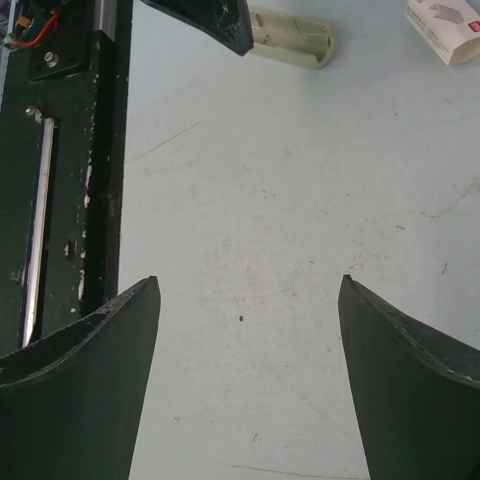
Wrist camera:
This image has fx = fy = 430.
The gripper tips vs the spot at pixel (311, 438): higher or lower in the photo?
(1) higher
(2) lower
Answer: (1)
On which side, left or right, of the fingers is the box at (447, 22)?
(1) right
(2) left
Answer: (1)
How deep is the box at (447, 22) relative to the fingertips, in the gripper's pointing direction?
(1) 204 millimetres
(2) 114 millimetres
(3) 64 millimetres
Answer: (1)
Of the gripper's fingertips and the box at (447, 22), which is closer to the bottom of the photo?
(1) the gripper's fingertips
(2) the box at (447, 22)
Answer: (1)
